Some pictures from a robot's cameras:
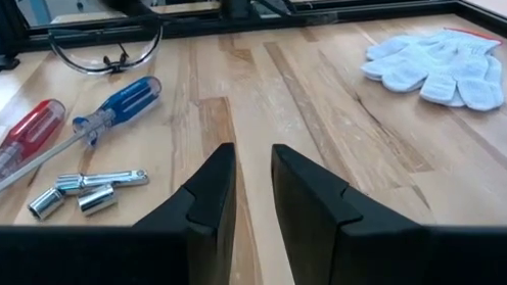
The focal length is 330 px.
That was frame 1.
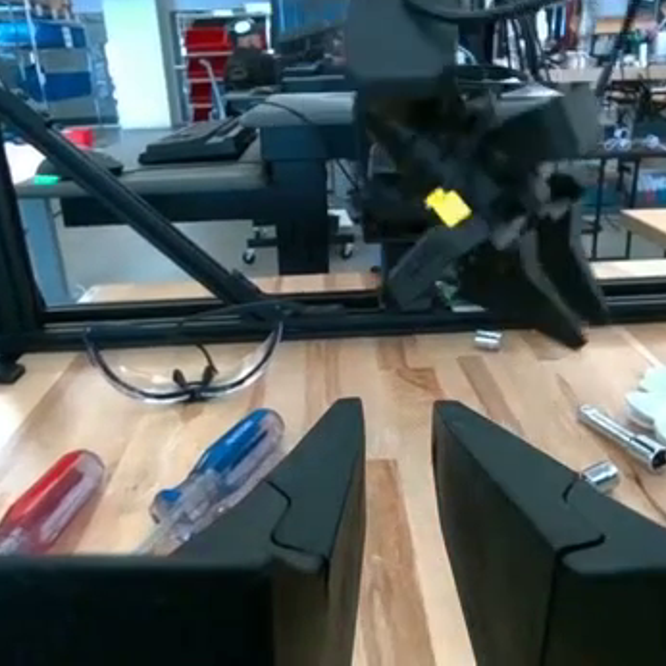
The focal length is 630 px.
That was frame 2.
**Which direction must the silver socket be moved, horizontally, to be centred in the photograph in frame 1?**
right

